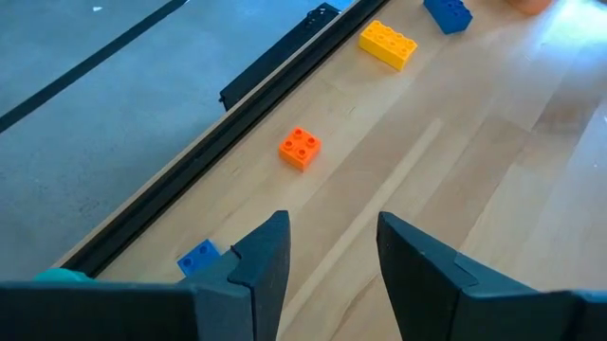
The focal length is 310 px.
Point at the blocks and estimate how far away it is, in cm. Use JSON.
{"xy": [299, 148], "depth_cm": 31.2}
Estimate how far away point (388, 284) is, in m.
0.094
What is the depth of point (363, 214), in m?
0.305
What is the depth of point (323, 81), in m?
0.371
